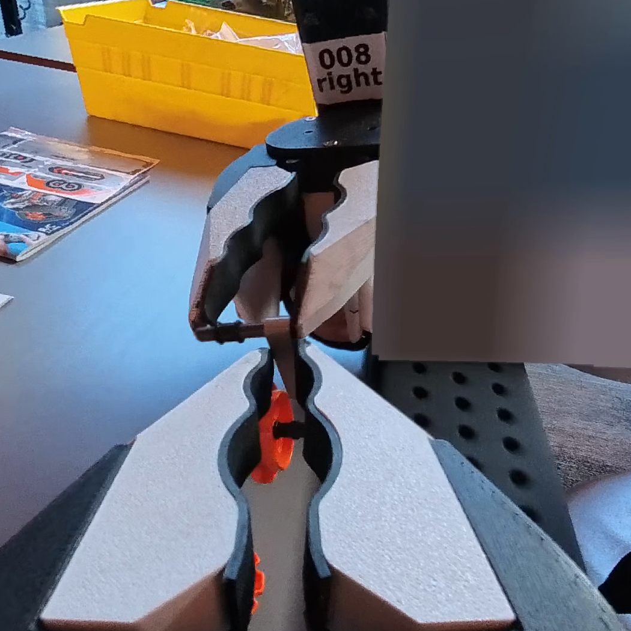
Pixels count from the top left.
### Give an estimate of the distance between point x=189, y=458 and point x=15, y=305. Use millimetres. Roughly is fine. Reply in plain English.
Looks like 274 millimeters.

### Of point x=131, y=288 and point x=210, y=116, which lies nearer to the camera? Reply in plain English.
Looks like point x=131, y=288.

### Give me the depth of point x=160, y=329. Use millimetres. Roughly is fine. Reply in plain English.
307 millimeters from the camera.

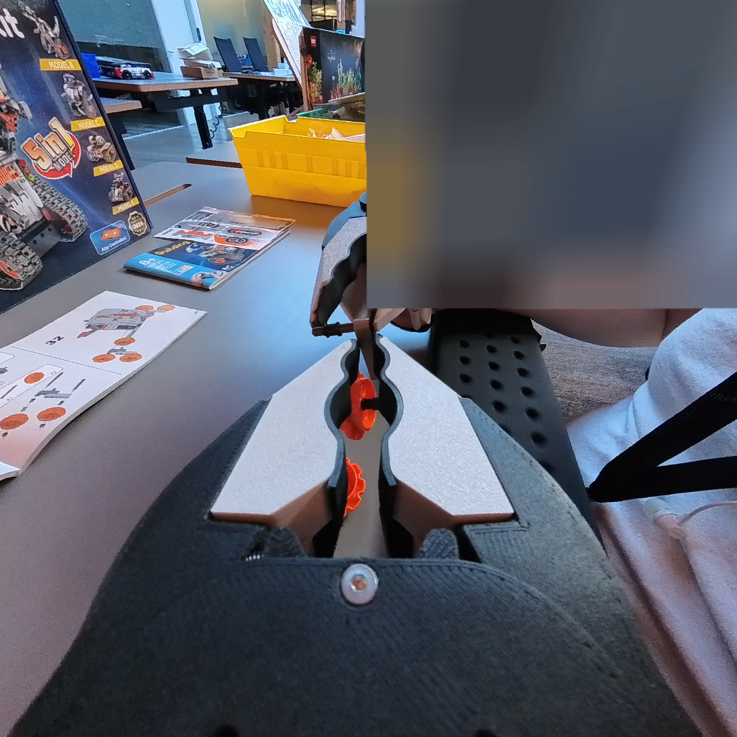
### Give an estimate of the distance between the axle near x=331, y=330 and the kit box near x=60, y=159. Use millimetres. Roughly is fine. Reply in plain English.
Looks like 406 millimeters.

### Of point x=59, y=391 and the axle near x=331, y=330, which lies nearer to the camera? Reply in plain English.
Looks like the axle near x=331, y=330.

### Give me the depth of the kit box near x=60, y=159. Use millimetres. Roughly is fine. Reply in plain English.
326 millimeters from the camera.

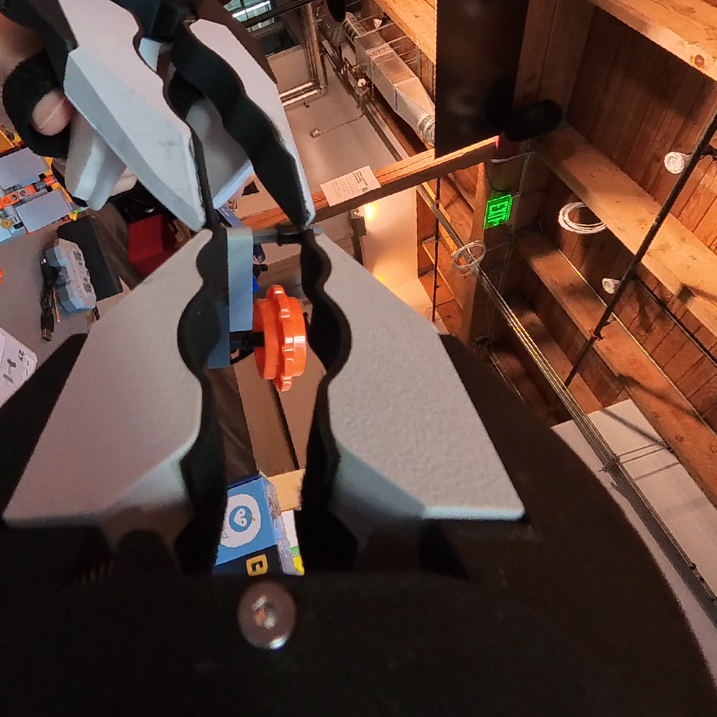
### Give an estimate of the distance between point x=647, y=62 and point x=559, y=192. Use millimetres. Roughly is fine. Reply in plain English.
Looks like 1487 millimeters.

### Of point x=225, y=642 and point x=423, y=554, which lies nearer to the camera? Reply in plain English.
Looks like point x=225, y=642.

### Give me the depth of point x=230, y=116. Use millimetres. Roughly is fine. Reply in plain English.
157 millimeters from the camera.

